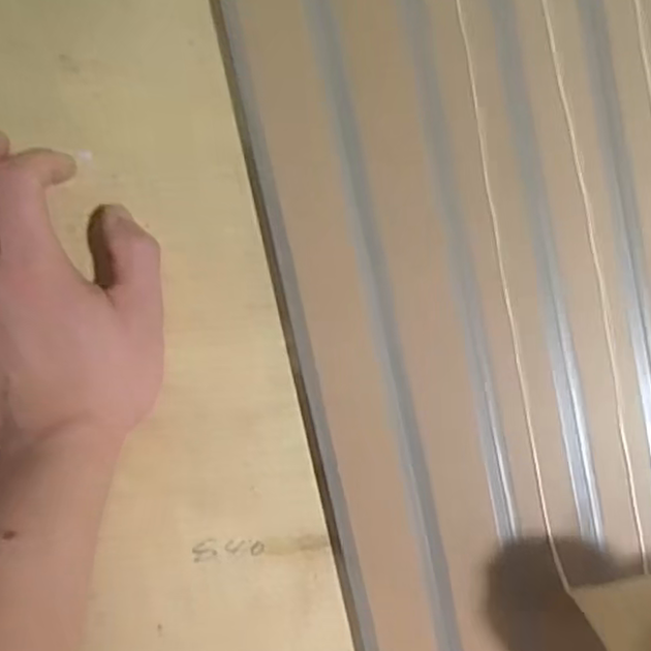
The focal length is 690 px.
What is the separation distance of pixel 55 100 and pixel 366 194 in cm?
16.3

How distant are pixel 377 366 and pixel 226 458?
94 mm

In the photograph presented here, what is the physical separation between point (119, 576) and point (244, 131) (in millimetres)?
238

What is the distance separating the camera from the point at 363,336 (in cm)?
35.6

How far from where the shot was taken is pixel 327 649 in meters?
0.354

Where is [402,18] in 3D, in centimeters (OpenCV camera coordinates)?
(4.0, -14.9, 36.6)

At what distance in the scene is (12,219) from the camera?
33.2cm

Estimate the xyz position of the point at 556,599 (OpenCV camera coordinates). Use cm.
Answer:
(12.4, 14.7, 34.1)

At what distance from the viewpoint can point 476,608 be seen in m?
0.344

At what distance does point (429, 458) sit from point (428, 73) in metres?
0.194

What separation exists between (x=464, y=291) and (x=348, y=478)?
0.114 m

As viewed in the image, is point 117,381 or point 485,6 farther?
point 485,6

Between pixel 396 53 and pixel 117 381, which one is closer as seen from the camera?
pixel 117 381

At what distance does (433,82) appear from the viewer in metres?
0.364

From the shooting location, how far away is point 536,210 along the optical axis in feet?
1.170

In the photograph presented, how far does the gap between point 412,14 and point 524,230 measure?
0.390 ft

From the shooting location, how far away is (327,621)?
356mm

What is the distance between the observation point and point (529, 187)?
0.357 m

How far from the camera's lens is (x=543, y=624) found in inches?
13.41

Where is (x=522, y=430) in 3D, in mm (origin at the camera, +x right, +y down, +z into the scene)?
(105, 56, 350)
